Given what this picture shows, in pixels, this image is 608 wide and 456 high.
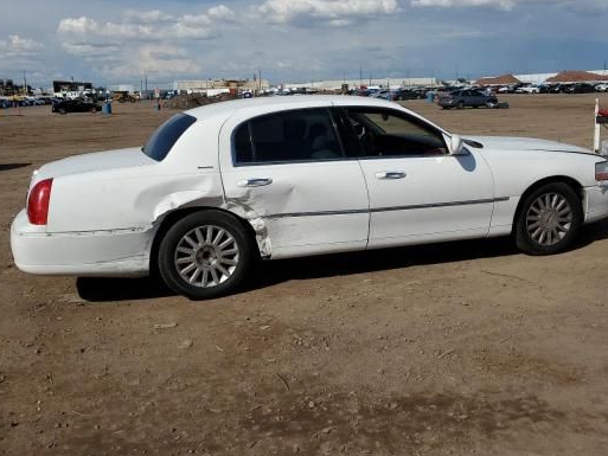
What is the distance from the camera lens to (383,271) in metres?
6.05

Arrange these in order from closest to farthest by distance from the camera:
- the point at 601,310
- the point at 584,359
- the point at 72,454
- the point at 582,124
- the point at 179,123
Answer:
the point at 72,454 < the point at 584,359 < the point at 601,310 < the point at 179,123 < the point at 582,124

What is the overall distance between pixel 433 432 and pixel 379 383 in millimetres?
596

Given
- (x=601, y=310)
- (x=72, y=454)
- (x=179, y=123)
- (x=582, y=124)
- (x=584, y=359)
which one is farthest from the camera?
(x=582, y=124)

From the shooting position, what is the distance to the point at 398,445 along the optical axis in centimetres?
327

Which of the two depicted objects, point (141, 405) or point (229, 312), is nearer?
point (141, 405)

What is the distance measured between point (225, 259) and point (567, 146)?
3.67 m

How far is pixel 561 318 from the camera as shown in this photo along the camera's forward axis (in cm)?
481

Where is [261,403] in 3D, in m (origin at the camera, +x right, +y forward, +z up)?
(-0.24, 3.75, -0.97)

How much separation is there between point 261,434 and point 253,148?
2.68m

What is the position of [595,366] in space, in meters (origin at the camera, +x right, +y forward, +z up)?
(1.72, 4.03, -0.82)

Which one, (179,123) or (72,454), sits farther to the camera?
(179,123)

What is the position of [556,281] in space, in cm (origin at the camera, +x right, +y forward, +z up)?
(208, 561, -44)

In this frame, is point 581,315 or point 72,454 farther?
point 581,315

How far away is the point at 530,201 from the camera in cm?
617

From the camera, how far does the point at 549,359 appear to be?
415 cm

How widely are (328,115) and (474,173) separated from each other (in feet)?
4.53

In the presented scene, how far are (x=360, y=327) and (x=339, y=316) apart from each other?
267mm

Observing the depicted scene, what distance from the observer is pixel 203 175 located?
17.4ft

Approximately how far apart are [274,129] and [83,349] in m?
2.32

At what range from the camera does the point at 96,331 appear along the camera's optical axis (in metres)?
4.89

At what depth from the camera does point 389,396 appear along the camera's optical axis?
3761 millimetres

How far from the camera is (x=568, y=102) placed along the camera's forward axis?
49622 mm
